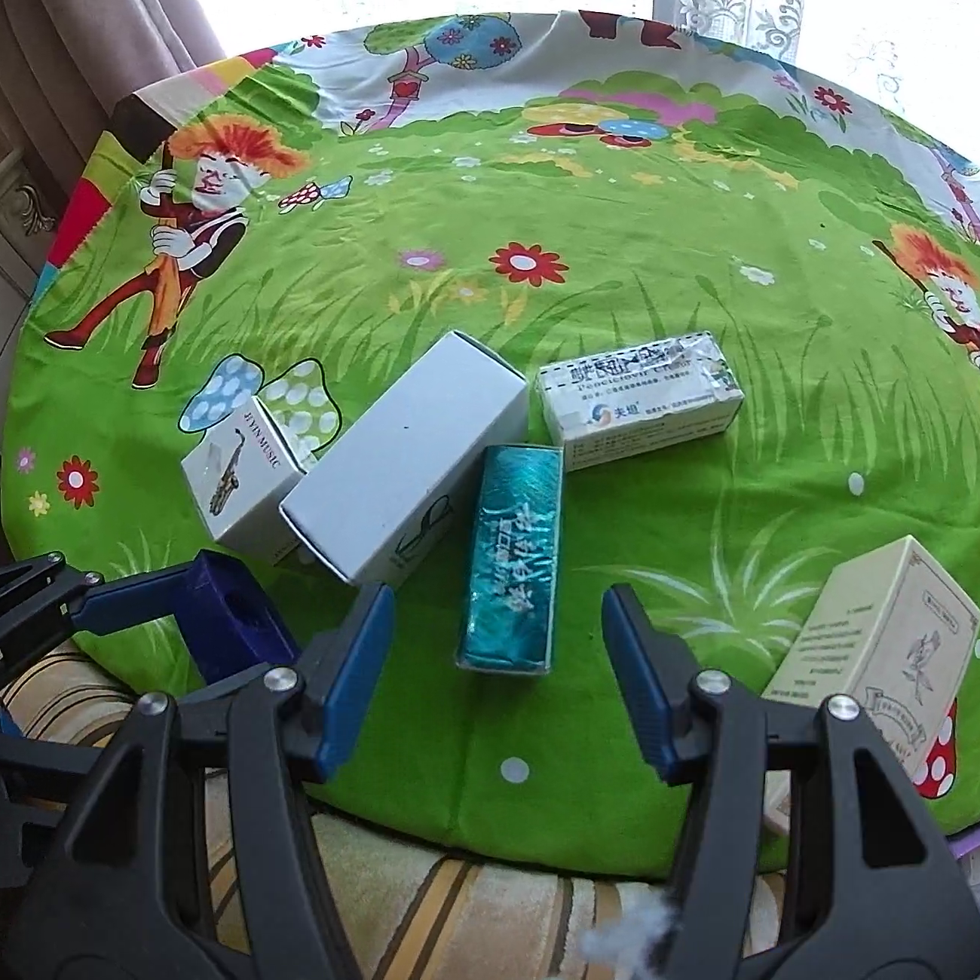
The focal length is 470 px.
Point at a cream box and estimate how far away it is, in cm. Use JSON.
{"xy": [877, 634], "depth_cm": 9.2}
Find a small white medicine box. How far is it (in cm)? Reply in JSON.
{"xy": [640, 411], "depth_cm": 15.4}
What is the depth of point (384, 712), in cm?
14.5
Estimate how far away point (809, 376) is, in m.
0.182
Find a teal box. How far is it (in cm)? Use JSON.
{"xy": [516, 558], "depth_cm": 13.2}
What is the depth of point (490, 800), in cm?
13.0
